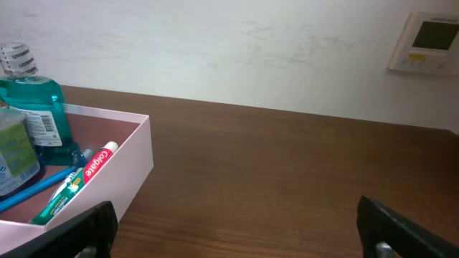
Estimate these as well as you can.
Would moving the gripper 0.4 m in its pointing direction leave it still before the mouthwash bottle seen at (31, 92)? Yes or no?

No.

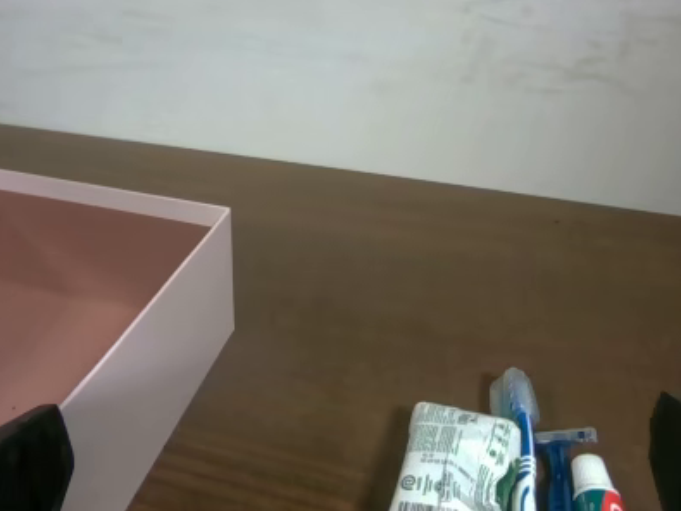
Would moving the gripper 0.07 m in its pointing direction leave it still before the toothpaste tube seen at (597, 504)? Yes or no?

Yes.

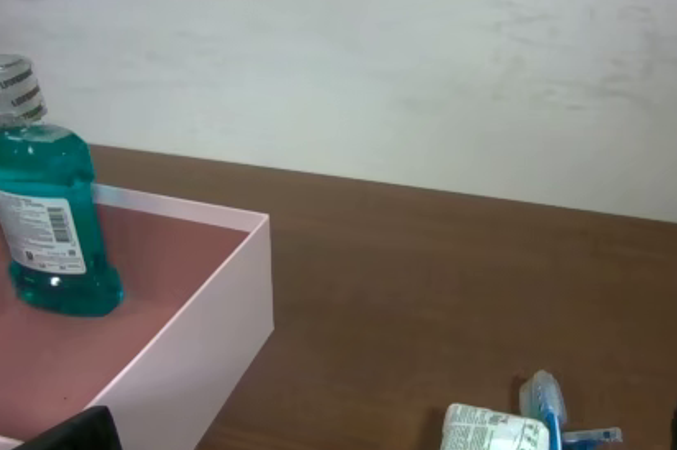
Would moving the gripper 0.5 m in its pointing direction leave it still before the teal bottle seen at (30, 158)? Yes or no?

No.

